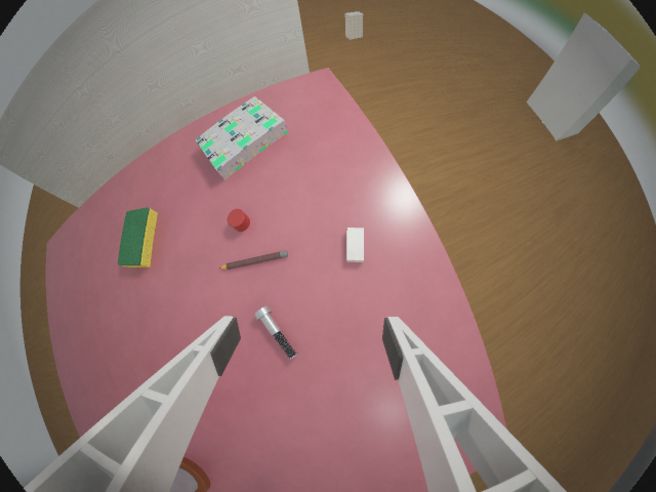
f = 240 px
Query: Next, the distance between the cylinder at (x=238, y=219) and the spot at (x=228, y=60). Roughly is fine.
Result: approximately 52 cm
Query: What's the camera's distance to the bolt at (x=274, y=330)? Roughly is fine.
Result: approximately 30 cm
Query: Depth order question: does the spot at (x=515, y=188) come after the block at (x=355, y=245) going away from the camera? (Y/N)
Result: Y
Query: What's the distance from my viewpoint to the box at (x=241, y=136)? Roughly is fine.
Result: approximately 36 cm
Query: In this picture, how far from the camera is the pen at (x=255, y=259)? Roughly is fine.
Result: approximately 34 cm
